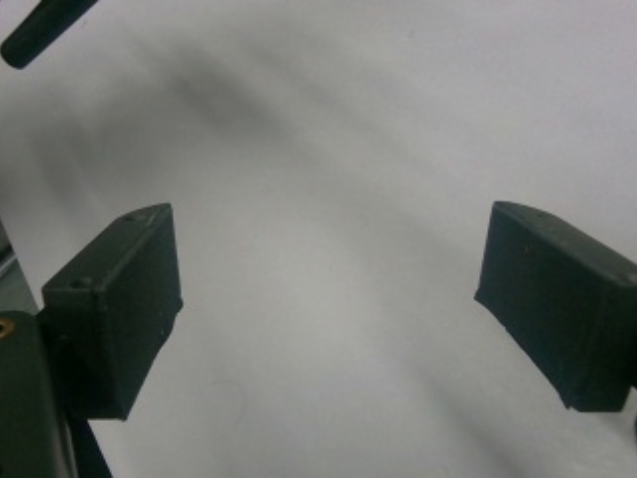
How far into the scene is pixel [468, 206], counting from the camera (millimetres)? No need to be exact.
182 mm

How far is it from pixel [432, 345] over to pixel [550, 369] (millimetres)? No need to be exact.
80 mm

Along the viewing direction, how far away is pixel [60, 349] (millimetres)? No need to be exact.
66 mm

